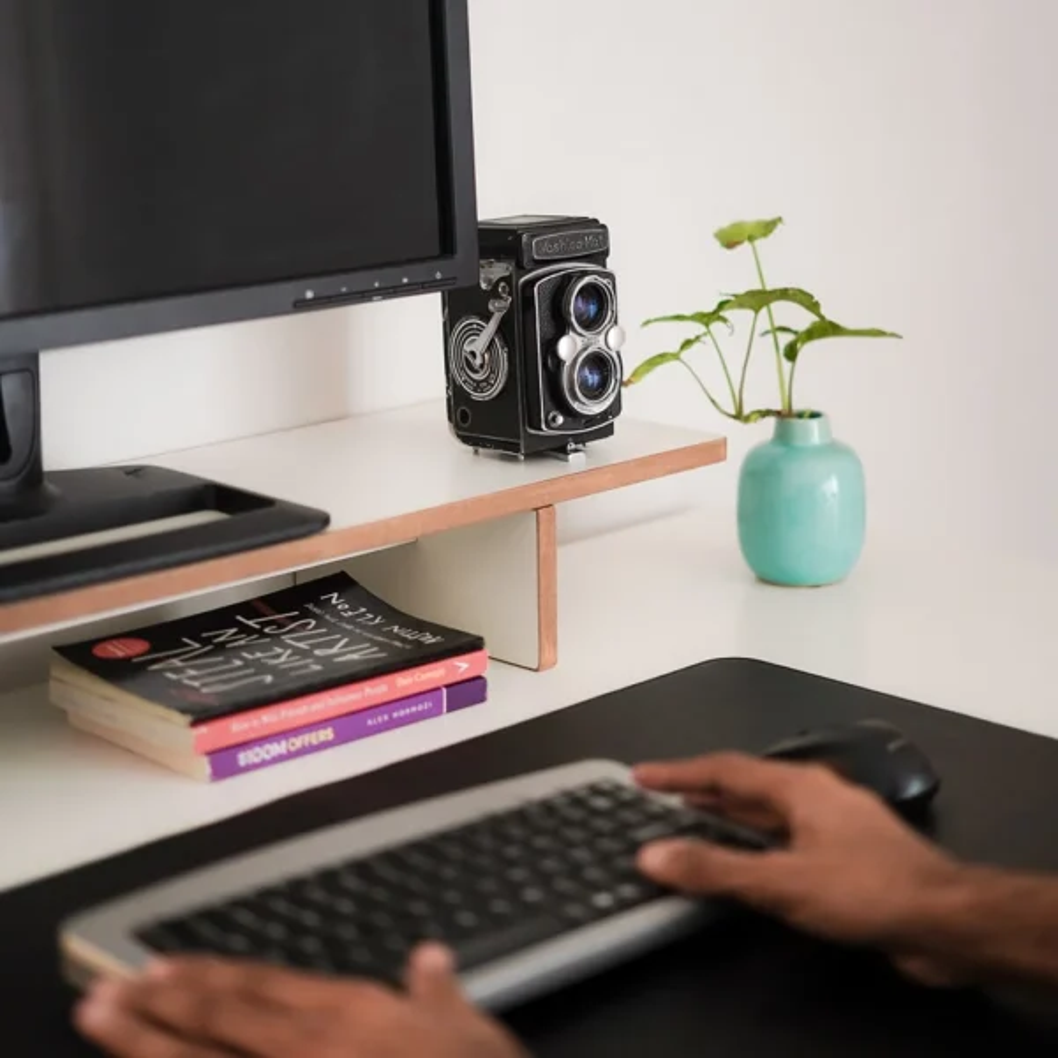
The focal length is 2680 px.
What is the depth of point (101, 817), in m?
1.430
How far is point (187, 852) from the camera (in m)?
1.366
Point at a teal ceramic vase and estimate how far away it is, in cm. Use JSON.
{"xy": [801, 505], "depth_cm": 179.6}
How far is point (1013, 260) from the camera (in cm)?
243.8
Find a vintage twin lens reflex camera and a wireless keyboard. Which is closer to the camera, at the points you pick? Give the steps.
Vintage twin lens reflex camera: pixel (536, 339), depth ~ 167.1 cm
Wireless keyboard: pixel (431, 884), depth ~ 125.1 cm
Depths: 125.1 < 167.1
Closer to the camera: wireless keyboard
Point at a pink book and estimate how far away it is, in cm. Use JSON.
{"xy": [300, 736], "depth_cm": 150.2}
